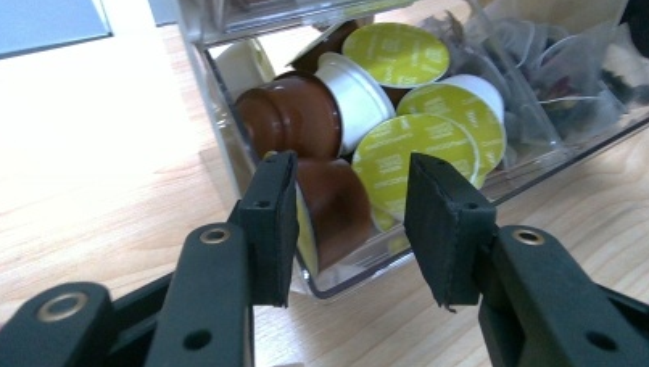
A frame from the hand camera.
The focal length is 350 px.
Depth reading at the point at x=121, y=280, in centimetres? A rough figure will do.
19 cm
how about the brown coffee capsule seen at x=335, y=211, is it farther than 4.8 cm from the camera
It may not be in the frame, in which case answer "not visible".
yes
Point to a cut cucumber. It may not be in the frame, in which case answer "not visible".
not visible
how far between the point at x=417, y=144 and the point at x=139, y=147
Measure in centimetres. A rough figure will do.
20 cm
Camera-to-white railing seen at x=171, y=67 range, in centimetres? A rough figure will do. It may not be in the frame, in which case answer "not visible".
not visible
